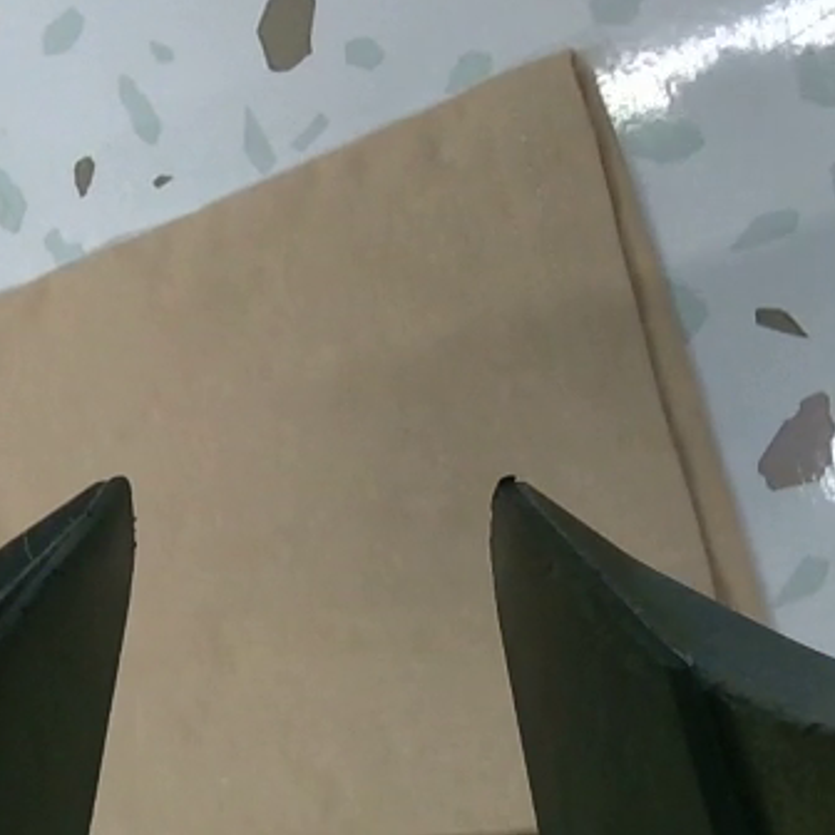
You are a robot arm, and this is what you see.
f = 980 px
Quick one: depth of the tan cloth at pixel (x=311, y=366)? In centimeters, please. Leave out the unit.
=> 24.2
